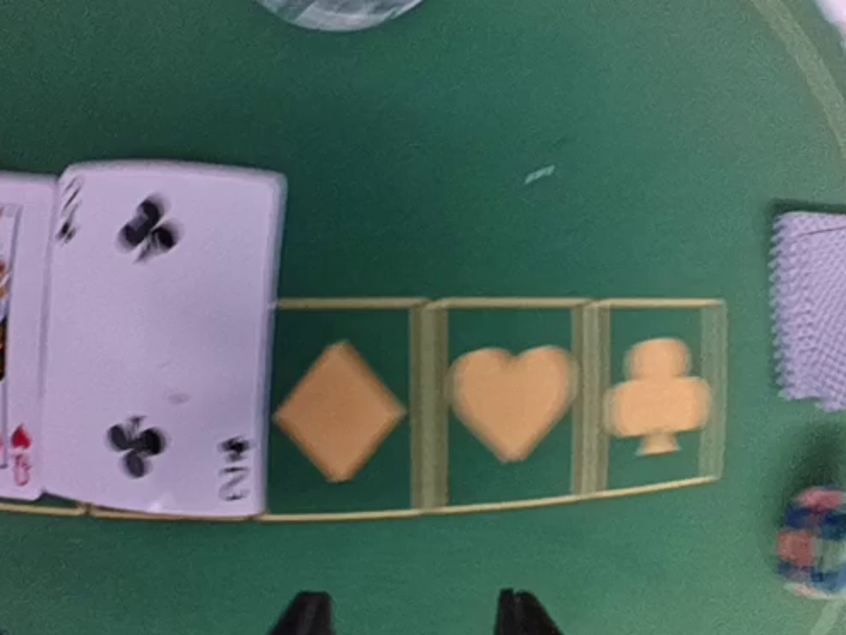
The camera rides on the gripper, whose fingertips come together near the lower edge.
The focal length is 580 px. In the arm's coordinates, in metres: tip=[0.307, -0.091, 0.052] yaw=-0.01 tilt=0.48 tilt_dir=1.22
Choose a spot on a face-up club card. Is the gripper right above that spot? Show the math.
Face-up club card: at (165, 247)
Spot straight below the gripper: (382, 526)
Offset right in the image: about -0.053 m
Offset up in the image: about 0.070 m
Image right, in the arm's axes = (cos(yaw), sin(yaw)) = (cos(-0.01), sin(-0.01)) = (1.000, -0.010)
Image up, in the arm's axes = (-sin(yaw), cos(yaw)) = (0.010, 1.000)
Move = offset right * image right + offset up * image up = -0.053 * (1.000, -0.010) + 0.070 * (0.010, 1.000) = (-0.052, 0.071) m
New position = tip + move = (0.307, -0.091) + (-0.052, 0.071) = (0.255, -0.020) m
Distance to move = sqrt((-0.052)^2 + 0.071^2) = 0.088 m
Lined up (within 0.02 m)? 0.088 >= 0.02, so no
